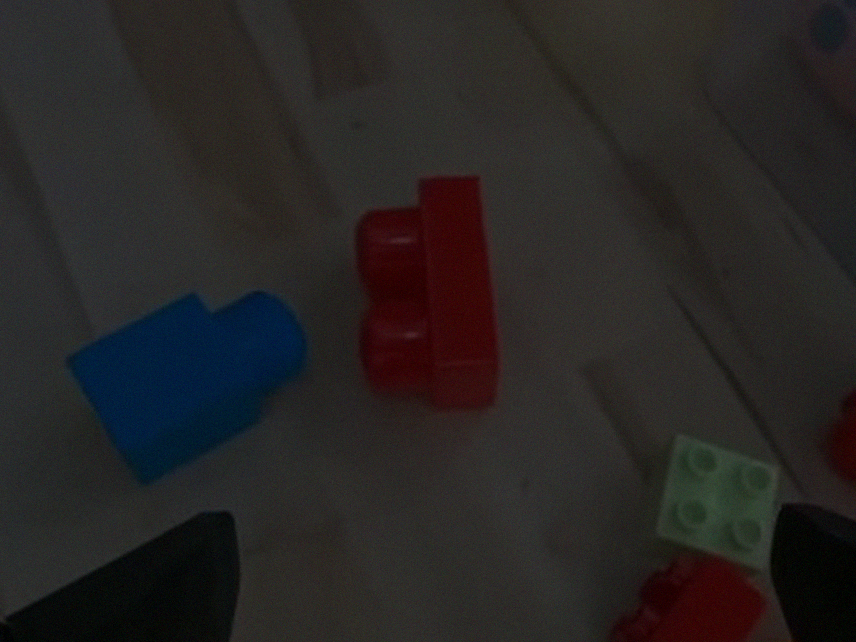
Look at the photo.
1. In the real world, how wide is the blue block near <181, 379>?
Something like 40 mm.
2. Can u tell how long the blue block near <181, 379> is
58 mm or so.
